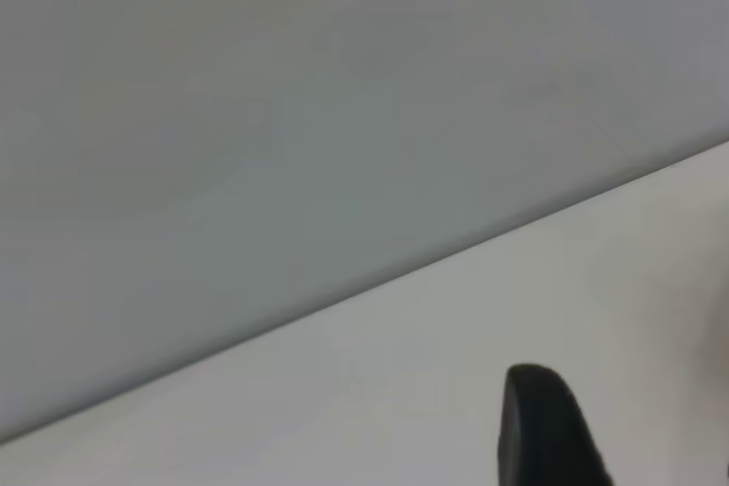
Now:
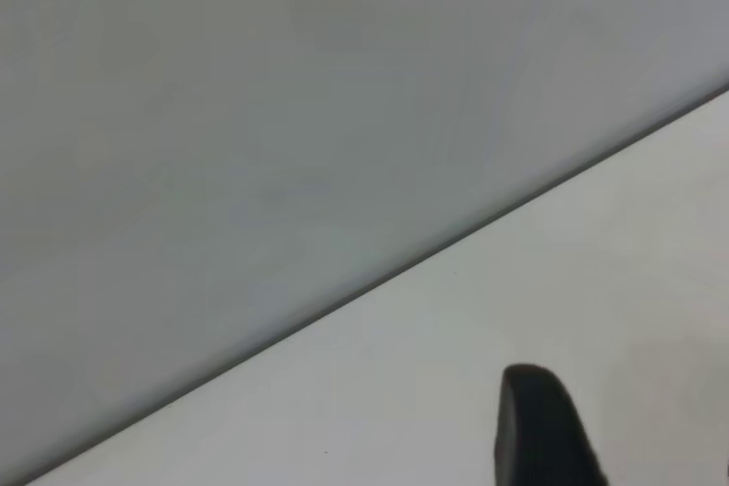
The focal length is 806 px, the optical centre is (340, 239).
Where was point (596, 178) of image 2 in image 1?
[642, 188]
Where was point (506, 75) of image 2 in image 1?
[551, 101]
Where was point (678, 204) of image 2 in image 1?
[709, 209]
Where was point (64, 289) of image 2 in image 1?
[241, 223]
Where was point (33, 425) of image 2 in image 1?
[215, 321]
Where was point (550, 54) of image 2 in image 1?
[587, 87]
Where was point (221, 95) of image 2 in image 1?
[340, 103]
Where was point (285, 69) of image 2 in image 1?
[382, 88]
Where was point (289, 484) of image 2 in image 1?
[379, 378]
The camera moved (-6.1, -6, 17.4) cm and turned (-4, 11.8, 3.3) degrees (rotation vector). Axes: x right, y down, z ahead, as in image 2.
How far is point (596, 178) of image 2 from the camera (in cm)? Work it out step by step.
Same point in image 1: (642, 188)
Lens distortion: small
With the camera's turn undone = (642, 188) rotated by (4, -11.8, -3.3) degrees = (461, 123)
Shift in x = 461 − 596 = -135 px
Pixels from centre = 461 − 340 = 121 px
Depth = (focal length × move right − pixels from centre × move ahead) / shift = (806 × (-6.1) − 121 × 17.4) / (-135) = (-4916.6 − 2105.4) / (-135) = -7022 / (-135) = 52.0 cm
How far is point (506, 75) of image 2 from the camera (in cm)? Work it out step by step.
Same point in image 1: (551, 101)
Lens distortion: small
With the camera's turn undone = (551, 101) rotated by (4, -11.8, -3.3) degrees = (373, 40)
Shift in x = 373 − 506 = -133 px
Pixels from centre = 373 − 340 = 33 px
Depth = (focal length × move right − pixels from centre × move ahead) / shift = (806 × (-6.1) − 33 × 17.4) / (-133) = (-4916.6 − 574.2) / (-133) = -5490.8 / (-133) = 41.3 cm
